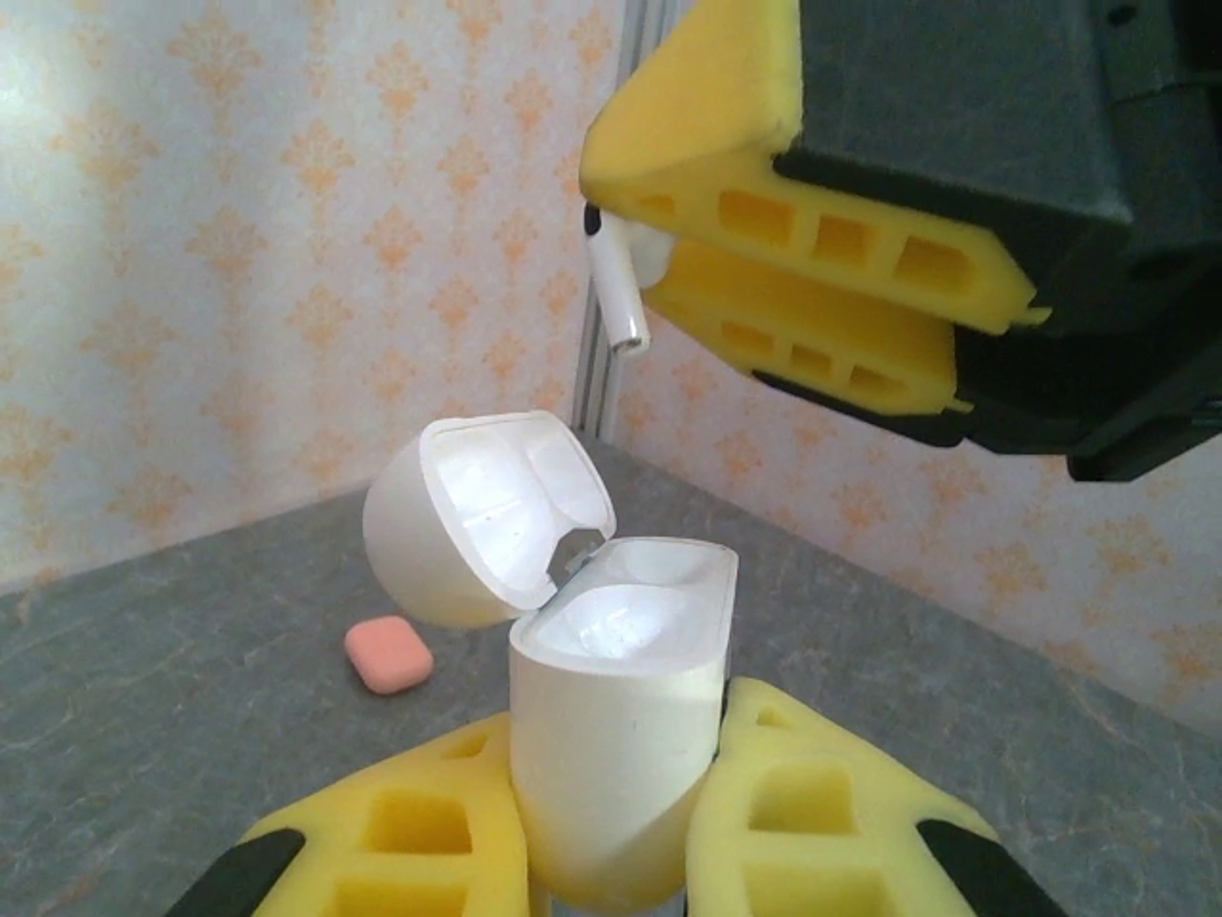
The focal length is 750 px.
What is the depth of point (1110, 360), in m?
0.11
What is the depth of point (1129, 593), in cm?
60.4
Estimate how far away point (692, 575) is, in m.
0.10
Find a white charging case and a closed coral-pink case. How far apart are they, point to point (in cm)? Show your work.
White charging case: at (613, 765), depth ≈ 6.5 cm
Closed coral-pink case: at (390, 652), depth ≈ 47.5 cm
Gap across the image ≈ 16.5 cm
Depth gap = 47.5 − 6.5 = 41.0 cm
Total distance = √(gap across the image² + depth gap²) = √(16.5² + 41.0²) = 44.2 cm
